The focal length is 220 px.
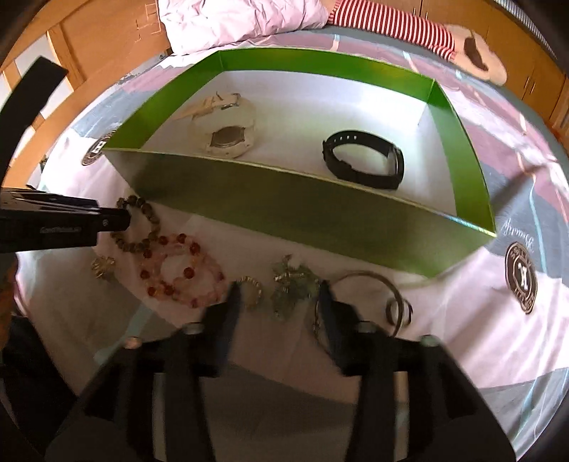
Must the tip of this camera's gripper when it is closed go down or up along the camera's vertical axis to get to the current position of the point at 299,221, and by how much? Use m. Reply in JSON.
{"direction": "up", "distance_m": 0.042}

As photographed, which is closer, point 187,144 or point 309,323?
point 309,323

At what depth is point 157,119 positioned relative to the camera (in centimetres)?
17.2

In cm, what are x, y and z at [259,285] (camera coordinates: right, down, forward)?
(-1.4, 3.6, 14.2)

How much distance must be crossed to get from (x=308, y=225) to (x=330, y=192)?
0.114 feet

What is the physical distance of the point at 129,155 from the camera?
0.119 m

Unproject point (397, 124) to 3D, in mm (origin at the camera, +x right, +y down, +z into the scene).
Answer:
(140, -129, 214)

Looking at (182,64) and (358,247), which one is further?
(182,64)

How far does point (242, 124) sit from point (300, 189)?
137mm

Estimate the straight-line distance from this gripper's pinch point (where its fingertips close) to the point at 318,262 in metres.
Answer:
0.034

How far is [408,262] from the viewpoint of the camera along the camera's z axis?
125 mm

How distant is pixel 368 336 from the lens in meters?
0.068

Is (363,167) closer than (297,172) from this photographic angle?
No

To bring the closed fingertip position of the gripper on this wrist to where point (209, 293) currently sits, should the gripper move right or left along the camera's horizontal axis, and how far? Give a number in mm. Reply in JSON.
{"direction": "left", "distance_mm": 50}

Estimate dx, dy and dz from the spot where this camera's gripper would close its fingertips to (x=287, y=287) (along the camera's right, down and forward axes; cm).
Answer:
(0.3, 0.0, 1.2)

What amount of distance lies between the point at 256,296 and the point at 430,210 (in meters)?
0.113

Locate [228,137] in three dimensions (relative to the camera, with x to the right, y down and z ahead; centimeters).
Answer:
(-5.0, -9.0, 19.0)

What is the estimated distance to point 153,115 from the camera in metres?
0.165

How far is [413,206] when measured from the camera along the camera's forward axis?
0.081m

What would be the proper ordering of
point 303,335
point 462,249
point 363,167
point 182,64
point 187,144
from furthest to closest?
1. point 182,64
2. point 187,144
3. point 363,167
4. point 303,335
5. point 462,249

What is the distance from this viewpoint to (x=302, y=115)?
22.3cm

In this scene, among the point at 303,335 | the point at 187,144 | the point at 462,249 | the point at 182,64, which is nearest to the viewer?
the point at 462,249

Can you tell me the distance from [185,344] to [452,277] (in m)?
0.178

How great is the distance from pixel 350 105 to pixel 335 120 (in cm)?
4.1

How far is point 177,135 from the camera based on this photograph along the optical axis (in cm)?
21.0

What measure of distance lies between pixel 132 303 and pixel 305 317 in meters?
0.135

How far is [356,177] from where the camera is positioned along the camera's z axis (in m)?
0.162
